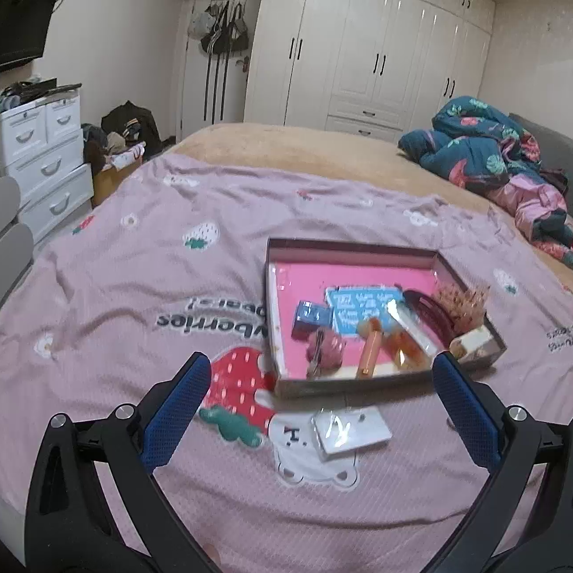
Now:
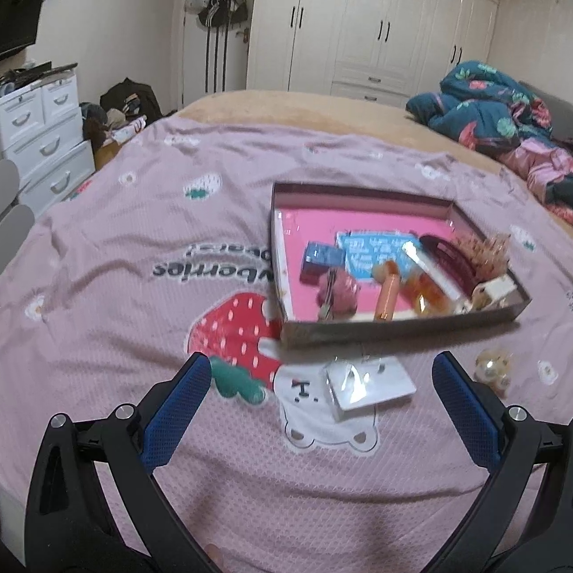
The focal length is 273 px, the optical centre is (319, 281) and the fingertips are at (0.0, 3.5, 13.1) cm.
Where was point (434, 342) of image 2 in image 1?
[412, 392]
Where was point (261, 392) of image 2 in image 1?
[258, 437]
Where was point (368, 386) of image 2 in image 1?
[349, 433]
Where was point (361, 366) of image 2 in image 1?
[344, 415]
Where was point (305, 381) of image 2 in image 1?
[295, 427]
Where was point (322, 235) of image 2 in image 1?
[313, 291]
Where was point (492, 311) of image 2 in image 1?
[468, 361]
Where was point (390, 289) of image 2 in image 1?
[372, 346]
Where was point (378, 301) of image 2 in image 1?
[361, 356]
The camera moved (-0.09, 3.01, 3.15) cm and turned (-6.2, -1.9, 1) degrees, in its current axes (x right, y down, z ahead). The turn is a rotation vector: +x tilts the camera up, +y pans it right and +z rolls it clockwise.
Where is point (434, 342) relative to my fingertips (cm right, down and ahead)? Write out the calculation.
In image 1: (412, 392)
Lens distortion: too large to triangulate
Depth ≈ 24.7 cm
Right of the camera ≈ 11.3 cm
Down from the camera ≈ 6.0 cm
Offset = (right, down, depth) − fingertips = (11.3, 6.0, 24.7) − (0.0, 3.5, 13.1) = (11.3, 2.5, 11.6) cm
If I closed now, would that point be between the fingertips? no
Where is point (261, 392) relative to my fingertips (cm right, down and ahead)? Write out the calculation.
In image 1: (258, 437)
Lens distortion: too large to triangulate
Depth ≈ 18.1 cm
Right of the camera ≈ -4.2 cm
Down from the camera ≈ 7.9 cm
Offset = (right, down, depth) − fingertips = (-4.2, 7.9, 18.1) − (0.0, 3.5, 13.1) = (-4.2, 4.4, 5.0) cm
If I closed now, would that point be between the fingertips? no
